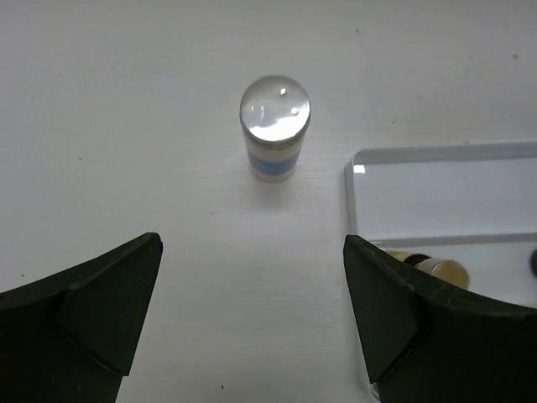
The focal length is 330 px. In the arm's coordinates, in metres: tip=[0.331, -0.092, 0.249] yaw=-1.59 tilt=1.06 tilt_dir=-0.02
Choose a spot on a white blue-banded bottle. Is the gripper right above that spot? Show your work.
White blue-banded bottle: pixel (274, 104)
Going straight down, the gripper lands at: (258, 255)
Offset right in the picture ≈ 0.015 m
Offset up in the picture ≈ 0.116 m
Picture right, in the arm's axes = (cos(yaw), sin(yaw)) = (cos(-1.59), sin(-1.59)) = (-0.019, -1.000)
Picture up, in the arm's axes = (-sin(yaw), cos(yaw)) = (1.000, -0.019)
Move = offset right × picture right + offset up × picture up = 0.015 × (-0.019, -1.000) + 0.116 × (1.000, -0.019) = (0.116, -0.017) m
Goal = tip + move = (0.331, -0.092) + (0.116, -0.017) = (0.447, -0.109) m
Length of the move = √(0.116² + (-0.017)²) = 0.117 m
Lined up (within 0.02 m)? 0.117 ≥ 0.02, so no
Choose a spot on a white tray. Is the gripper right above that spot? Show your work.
White tray: pixel (459, 203)
Going straight down, the gripper lands at: (258, 255)
Offset right in the picture ≈ 0.241 m
Offset up in the picture ≈ 0.063 m
Picture right, in the arm's axes = (cos(yaw), sin(yaw)) = (cos(-1.59), sin(-1.59)) = (-0.019, -1.000)
Picture up, in the arm's axes = (-sin(yaw), cos(yaw)) = (1.000, -0.019)
Move = offset right × picture right + offset up × picture up = 0.241 × (-0.019, -1.000) + 0.063 × (1.000, -0.019) = (0.058, -0.242) m
Goal = tip + move = (0.331, -0.092) + (0.058, -0.242) = (0.389, -0.334) m
Length of the move = √(0.058² + (-0.242)²) = 0.249 m
Lined up (within 0.02 m)? 0.249 ≥ 0.02, so no
